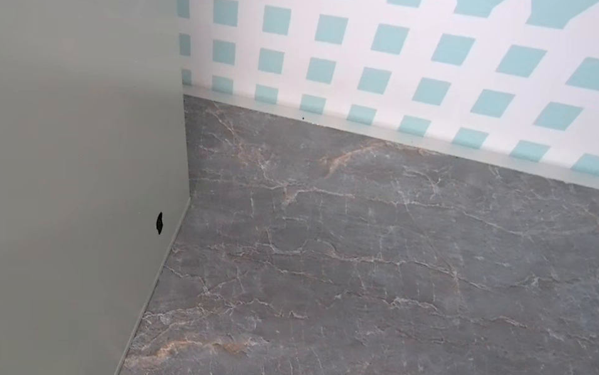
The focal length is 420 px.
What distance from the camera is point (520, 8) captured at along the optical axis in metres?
0.468

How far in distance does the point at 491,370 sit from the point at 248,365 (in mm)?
200

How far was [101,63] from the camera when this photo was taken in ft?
0.639

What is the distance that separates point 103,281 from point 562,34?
0.456m

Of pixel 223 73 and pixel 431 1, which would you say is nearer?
pixel 431 1

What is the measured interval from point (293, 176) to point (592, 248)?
0.281 m

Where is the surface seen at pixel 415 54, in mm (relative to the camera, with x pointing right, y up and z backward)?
(111, 129, -515)

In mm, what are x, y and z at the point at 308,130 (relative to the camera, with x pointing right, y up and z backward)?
(4, 62, -537)

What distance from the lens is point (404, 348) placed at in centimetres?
40.2

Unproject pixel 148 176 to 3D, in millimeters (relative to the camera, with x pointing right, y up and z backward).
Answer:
(-111, 8, -298)

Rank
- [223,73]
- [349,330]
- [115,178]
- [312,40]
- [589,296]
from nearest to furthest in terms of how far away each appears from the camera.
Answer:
[115,178]
[349,330]
[589,296]
[312,40]
[223,73]

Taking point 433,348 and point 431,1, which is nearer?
point 433,348

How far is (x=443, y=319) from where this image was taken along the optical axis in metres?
0.426

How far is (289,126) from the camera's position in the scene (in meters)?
0.536

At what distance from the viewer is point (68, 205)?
19.1 cm

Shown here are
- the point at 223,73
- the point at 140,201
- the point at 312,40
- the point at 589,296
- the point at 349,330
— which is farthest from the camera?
the point at 223,73

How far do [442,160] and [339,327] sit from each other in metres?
0.228

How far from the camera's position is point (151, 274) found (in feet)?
1.195

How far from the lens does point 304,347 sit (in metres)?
0.384

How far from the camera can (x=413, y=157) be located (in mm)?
535

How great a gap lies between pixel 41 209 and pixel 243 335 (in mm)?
250

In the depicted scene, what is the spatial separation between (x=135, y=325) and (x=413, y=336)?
0.246m

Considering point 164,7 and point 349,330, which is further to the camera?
point 349,330
